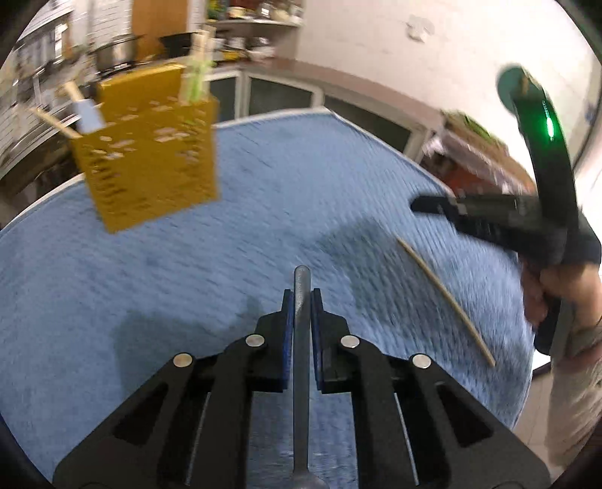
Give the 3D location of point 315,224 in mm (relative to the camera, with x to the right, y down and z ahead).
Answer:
(17, -18, 275)

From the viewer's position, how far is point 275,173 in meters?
0.329

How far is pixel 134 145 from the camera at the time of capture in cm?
16.5

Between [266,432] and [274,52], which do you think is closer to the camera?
[266,432]

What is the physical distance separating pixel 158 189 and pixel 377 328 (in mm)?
267

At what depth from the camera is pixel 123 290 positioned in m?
0.174

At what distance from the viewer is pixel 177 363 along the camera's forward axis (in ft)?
0.202

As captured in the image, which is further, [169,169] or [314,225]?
[314,225]

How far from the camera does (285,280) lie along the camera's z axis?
220mm

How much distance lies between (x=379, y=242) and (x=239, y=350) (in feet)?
0.780

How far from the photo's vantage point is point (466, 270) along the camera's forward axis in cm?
27.2

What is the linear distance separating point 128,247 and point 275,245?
0.167m

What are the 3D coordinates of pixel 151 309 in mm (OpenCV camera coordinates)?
(-134, 62, 172)

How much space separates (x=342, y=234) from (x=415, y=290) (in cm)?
11.0

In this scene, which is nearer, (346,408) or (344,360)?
(344,360)

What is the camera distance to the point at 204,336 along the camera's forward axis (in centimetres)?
17.0

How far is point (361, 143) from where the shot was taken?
18.13 inches
